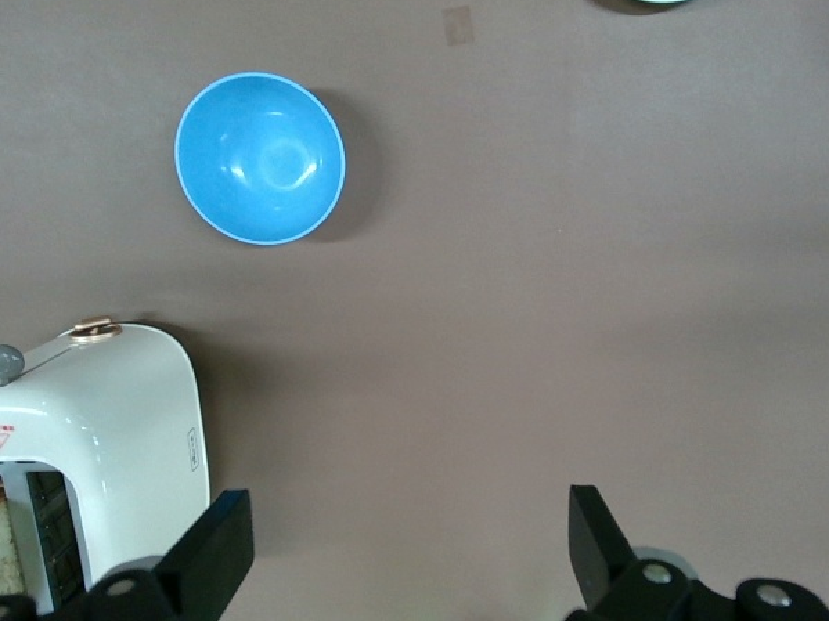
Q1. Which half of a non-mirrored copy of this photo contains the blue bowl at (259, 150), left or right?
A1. left

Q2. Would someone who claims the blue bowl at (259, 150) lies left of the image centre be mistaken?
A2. no

